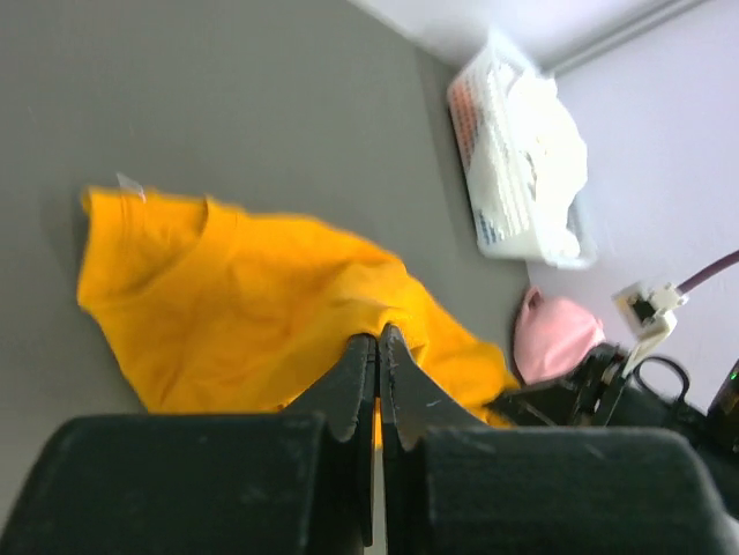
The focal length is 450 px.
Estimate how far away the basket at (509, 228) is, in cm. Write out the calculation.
True span ≈ 32.0 cm
Edges: (483, 49), (540, 260)
Span in pixels = √((540 − 483)² + (260 − 49)²) = 219 px
Distance = focal length × true span / span in pixels = 450 × 32.0 / 219 = 65.8 cm
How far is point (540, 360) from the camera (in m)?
0.651
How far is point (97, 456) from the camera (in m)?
0.033
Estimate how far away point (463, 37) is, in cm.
69.8
